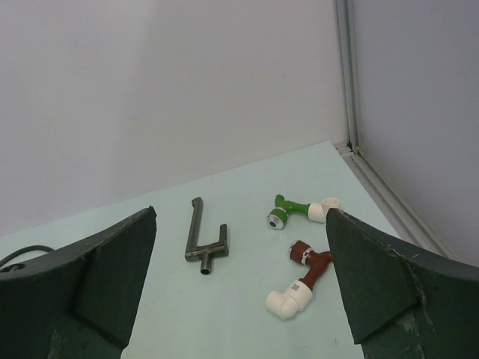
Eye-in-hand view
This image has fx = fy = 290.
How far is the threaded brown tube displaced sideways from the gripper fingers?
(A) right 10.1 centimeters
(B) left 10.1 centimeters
A

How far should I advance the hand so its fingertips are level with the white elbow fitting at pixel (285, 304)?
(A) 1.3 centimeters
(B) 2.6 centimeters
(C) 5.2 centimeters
C

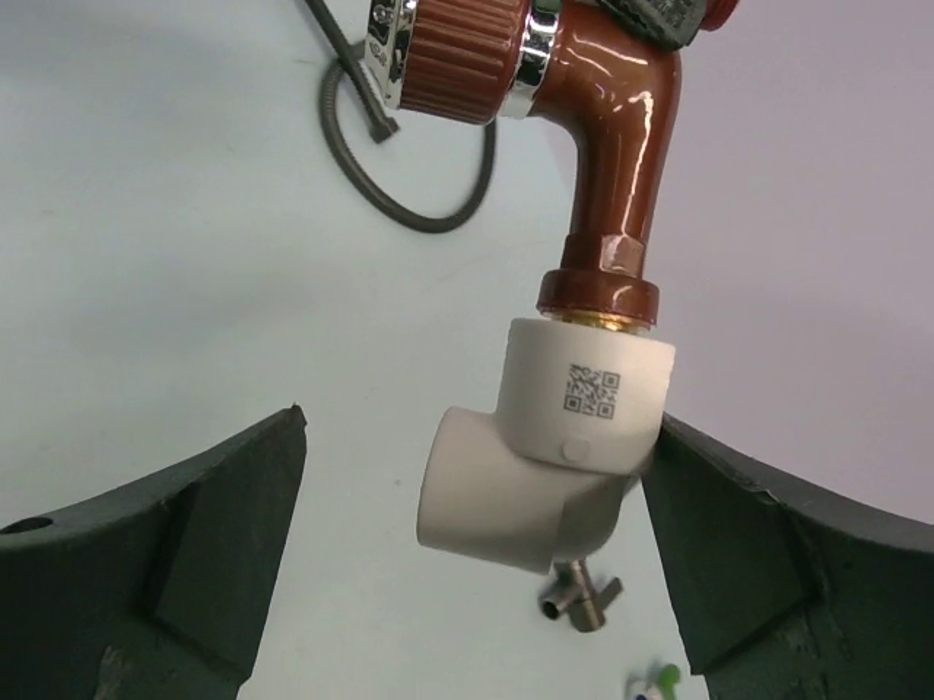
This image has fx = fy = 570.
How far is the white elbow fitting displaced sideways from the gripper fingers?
right 1.2 centimeters

